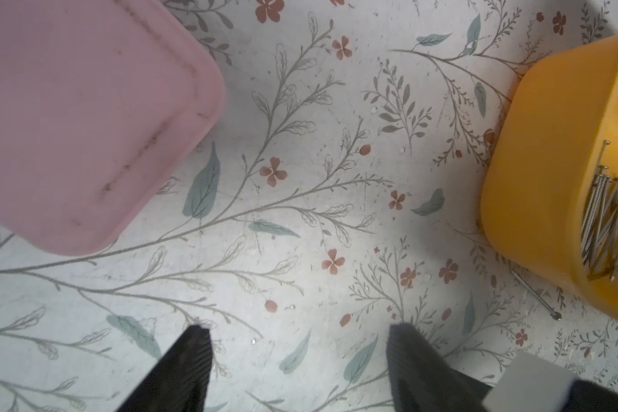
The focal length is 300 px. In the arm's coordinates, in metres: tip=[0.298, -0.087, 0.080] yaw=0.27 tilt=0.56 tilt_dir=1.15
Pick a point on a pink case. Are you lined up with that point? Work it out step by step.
Pink case: pixel (48, 93)
Where the gripper would land: (247, 266)
Gap right in the image ≈ -0.073 m
Gap up in the image ≈ 0.074 m
Image right, in the arm's axes = (cos(yaw), sin(yaw)) = (cos(0.27), sin(0.27)) = (0.964, 0.267)
Image up, in the arm's axes = (-sin(yaw), cos(yaw)) = (-0.267, 0.964)
Move = gap right * image right + gap up * image up = -0.073 * (0.964, 0.267) + 0.074 * (-0.267, 0.964) = (-0.090, 0.052) m
Goal = tip + move = (0.298, -0.087) + (-0.090, 0.052) = (0.208, -0.035) m
Distance to move = sqrt((-0.090)^2 + 0.052^2) = 0.104 m
Lined up (within 0.02 m)? 0.104 >= 0.02, so no
